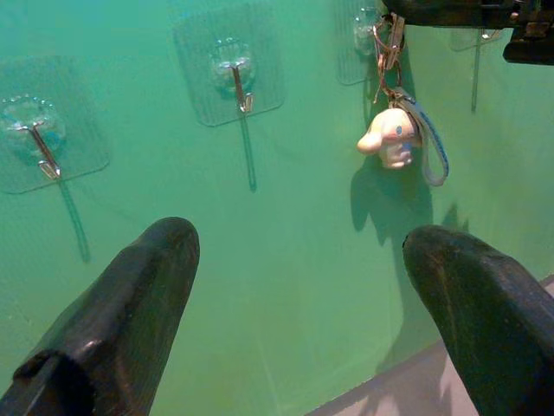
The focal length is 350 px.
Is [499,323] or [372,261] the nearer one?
[499,323]

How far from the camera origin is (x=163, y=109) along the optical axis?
182 mm

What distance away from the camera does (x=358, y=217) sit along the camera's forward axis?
10.30 inches

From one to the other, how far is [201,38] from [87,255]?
13.1 centimetres

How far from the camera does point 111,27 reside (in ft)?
0.527

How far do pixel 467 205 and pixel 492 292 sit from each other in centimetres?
27.2

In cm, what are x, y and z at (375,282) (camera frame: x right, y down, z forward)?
(8.2, 6.0, 29.6)

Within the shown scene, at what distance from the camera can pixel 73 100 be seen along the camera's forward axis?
0.165m

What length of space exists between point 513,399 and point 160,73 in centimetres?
18.3

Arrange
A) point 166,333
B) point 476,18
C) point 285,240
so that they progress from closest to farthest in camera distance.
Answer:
point 166,333 → point 476,18 → point 285,240

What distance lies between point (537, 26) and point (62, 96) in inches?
8.47

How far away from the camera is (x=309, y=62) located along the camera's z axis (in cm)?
20.9

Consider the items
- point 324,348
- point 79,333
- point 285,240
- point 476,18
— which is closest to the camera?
point 79,333

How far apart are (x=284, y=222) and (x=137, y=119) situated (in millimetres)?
110

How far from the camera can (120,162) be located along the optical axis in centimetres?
18.4

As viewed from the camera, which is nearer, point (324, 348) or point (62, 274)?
point (62, 274)

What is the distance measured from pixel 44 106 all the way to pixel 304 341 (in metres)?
0.235

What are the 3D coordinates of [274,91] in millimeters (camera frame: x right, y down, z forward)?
(-2, -70, 206)

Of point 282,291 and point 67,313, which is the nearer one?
point 67,313

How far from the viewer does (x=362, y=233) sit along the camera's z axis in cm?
26.9

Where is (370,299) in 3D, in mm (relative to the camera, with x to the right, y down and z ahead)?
(80, 75, 301)

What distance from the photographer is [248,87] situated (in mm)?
198

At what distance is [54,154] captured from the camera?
0.170 m
